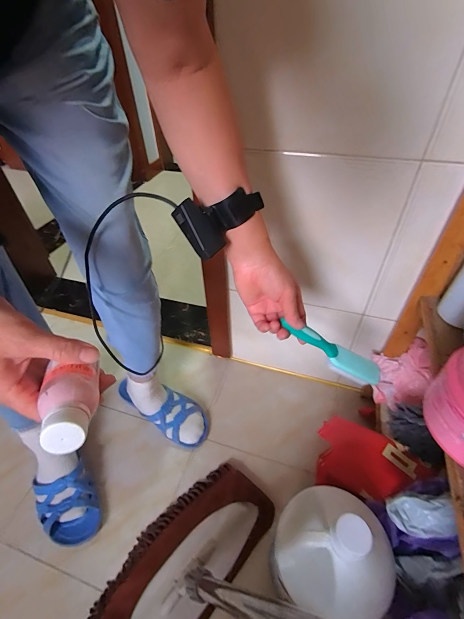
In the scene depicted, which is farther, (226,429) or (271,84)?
(226,429)

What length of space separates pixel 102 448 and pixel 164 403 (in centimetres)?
17.2

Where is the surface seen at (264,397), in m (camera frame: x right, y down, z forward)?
(0.085, 0.231, 0.788)

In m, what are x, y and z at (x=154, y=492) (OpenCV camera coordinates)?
(-0.163, 0.387, 0.636)

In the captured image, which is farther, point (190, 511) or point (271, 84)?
point (190, 511)

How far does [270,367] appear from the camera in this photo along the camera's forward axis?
0.812m

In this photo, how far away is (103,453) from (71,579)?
0.213m

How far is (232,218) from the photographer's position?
35.7 centimetres

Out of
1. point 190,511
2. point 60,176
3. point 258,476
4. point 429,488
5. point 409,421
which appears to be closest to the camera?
point 60,176

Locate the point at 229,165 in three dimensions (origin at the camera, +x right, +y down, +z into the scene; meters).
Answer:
(-0.003, -0.161, 0.338)

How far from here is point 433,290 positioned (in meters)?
0.505

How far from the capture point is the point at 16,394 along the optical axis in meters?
0.247

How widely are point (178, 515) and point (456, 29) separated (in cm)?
82.7

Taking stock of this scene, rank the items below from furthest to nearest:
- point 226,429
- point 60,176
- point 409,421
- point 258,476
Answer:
point 226,429
point 258,476
point 409,421
point 60,176

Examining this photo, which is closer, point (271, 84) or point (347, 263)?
point (271, 84)

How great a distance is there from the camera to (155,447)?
70.0cm

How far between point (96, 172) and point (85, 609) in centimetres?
72.9

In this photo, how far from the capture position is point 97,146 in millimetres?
388

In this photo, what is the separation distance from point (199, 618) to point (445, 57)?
86.3 cm

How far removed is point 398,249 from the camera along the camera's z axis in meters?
0.498

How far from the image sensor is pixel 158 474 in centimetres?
66.3

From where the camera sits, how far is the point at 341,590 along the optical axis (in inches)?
13.56

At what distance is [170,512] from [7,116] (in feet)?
2.292
